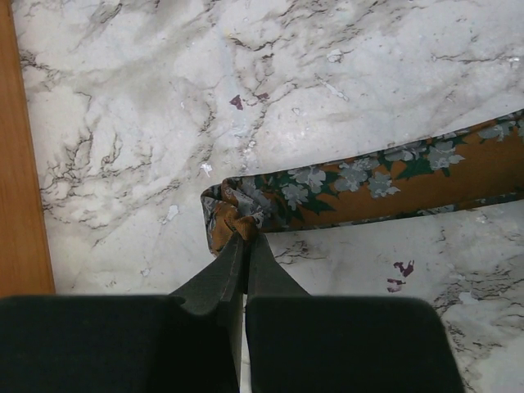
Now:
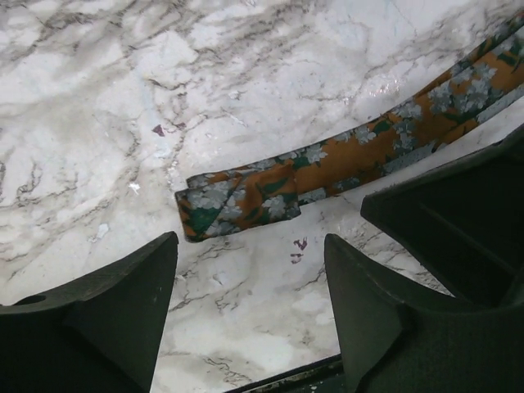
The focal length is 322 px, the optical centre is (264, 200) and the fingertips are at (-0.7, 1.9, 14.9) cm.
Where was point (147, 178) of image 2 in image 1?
[221, 159]
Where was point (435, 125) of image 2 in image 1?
out of view
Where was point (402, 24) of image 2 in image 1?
out of view
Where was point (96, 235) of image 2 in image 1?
[166, 216]
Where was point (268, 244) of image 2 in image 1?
[358, 260]
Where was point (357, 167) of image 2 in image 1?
[513, 182]
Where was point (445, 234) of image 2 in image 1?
out of view
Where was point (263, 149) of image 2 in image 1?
[367, 133]
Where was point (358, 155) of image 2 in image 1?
[517, 165]
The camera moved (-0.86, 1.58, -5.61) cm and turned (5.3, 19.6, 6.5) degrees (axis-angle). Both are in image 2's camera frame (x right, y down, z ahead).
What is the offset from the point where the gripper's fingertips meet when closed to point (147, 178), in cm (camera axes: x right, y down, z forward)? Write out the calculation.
Match in image 1: (221, 159)
Lens distortion: small
With the camera's turn undone = (221, 159) rotated by (-5.3, -19.6, -6.5) degrees = (96, 199)
Shift in x = 96 - 147 = -51 px
Pixels from centre = 96 - 264 = -168 px
Depth = (focal length * move right - pixels from centre * move ahead) / shift = (322 * (-0.86) - (-168) * (-5.61)) / (-51) = (-276.92 - 942.48) / (-51) = -1219.4 / (-51) = 23.9 cm
Right of the camera = (x - centre x) * depth / focal length = (147 - 264) * 23.9 / 322 = -8.7 cm
Down from the camera = (y - centre y) * depth / focal length = (178 - 200) * 23.9 / 322 = -1.6 cm
Offset = (right, down, depth) - fingertips = (-8.7, -1.6, 23.9) - (-0.7, 1.9, 14.9) = (-8.0, -3.5, 9.0) cm
Between the fingers? no
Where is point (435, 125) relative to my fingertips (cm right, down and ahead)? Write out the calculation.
Match in image 1: out of view, so can't triangulate
Depth by eye: about 22.4 cm
Right of the camera = (x - centre x) * depth / focal length = (435 - 264) * 22.4 / 322 = 11.9 cm
Down from the camera = (y - centre y) * depth / focal length = (125 - 200) * 22.4 / 322 = -5.2 cm
Offset = (right, down, depth) - fingertips = (11.9, -5.2, 22.4) - (-0.7, 1.9, 14.9) = (12.6, -7.1, 7.5) cm
Between the fingers? no
